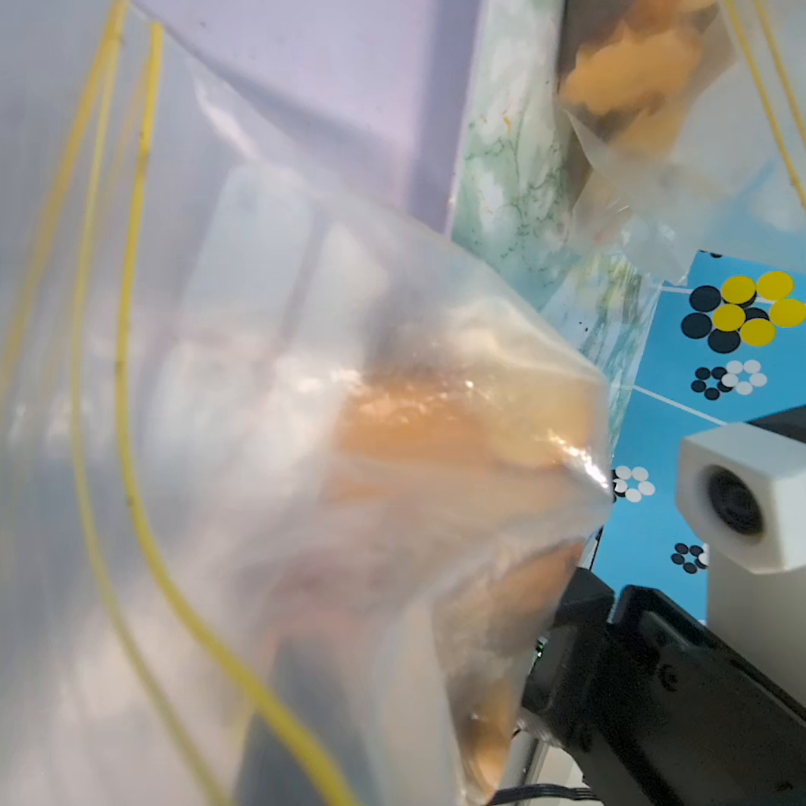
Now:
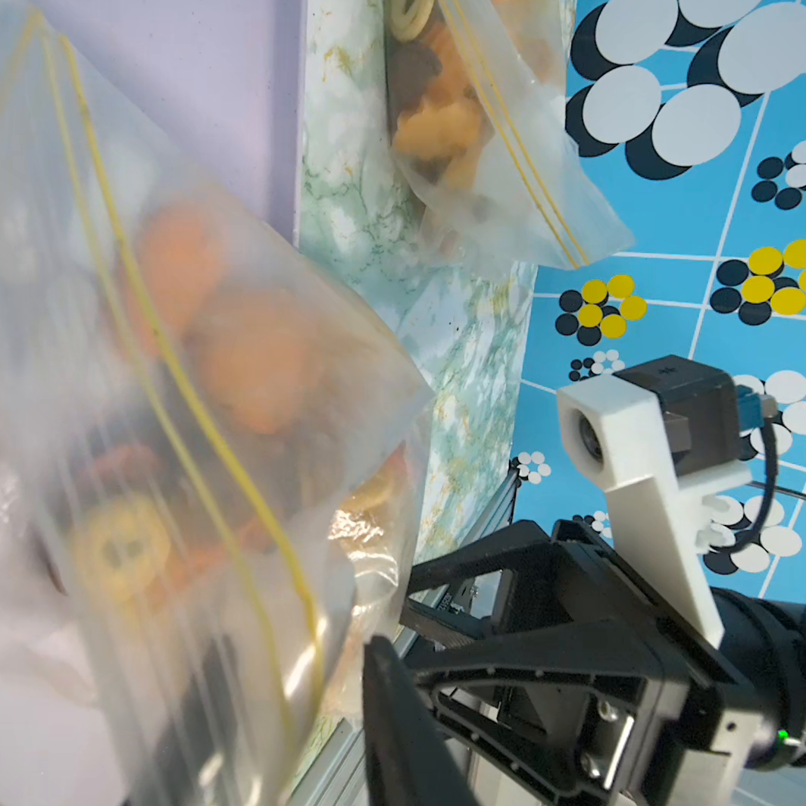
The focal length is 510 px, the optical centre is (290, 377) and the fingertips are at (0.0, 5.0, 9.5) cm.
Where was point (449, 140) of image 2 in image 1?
[644, 85]
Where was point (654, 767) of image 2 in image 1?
out of view
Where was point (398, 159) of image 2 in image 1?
[566, 110]
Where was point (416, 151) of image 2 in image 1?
[590, 100]
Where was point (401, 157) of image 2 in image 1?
[570, 107]
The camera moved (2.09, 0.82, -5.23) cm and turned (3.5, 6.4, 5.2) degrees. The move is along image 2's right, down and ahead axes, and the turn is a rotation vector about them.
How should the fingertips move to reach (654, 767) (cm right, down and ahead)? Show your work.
Same point in image 1: out of view, so can't triangulate
Depth by eye: about 16.7 cm
Right of the camera: about 11.9 cm
Down from the camera: about 12.1 cm
Offset = (right, down, depth) - fingertips = (11.9, 12.1, 16.7) - (0.0, 5.0, 9.5) = (11.9, 7.1, 7.2) cm
Would the fingertips close on that exact spot? no
